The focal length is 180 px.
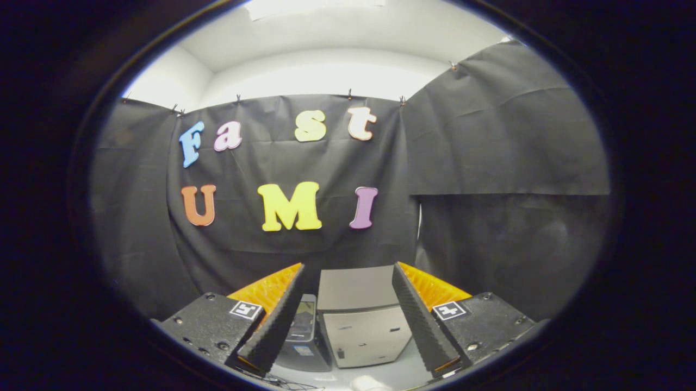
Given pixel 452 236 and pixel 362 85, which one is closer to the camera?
pixel 452 236

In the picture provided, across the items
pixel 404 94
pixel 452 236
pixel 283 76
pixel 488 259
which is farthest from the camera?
pixel 404 94

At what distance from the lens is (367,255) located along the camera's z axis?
42.81 inches

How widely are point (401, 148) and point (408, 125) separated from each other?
19.7 centimetres

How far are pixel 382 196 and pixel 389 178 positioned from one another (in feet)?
0.451

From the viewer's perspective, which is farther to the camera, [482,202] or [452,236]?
[452,236]

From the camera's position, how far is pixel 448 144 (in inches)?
28.82

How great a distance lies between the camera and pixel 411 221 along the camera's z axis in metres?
1.065

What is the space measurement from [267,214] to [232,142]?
0.586m

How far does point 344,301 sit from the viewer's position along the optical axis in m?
0.484

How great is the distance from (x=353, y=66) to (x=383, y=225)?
4.767ft

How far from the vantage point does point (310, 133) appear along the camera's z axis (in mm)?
980

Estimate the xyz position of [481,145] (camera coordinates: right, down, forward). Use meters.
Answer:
(0.527, -0.242, 0.542)

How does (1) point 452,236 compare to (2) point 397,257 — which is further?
(2) point 397,257

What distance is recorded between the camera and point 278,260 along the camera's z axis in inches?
37.66

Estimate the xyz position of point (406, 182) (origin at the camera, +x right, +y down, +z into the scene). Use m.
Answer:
(0.345, -0.110, 1.080)

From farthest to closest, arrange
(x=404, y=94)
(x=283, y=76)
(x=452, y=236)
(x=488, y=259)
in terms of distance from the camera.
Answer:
(x=404, y=94) → (x=283, y=76) → (x=452, y=236) → (x=488, y=259)

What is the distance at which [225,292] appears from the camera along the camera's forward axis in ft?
2.856

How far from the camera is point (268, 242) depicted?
3.095 feet

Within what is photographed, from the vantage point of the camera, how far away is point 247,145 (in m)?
0.890

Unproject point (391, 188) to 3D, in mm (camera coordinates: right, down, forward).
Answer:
(242, -65, 1089)

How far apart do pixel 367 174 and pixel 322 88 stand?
795 mm

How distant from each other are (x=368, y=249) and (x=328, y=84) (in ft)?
4.440
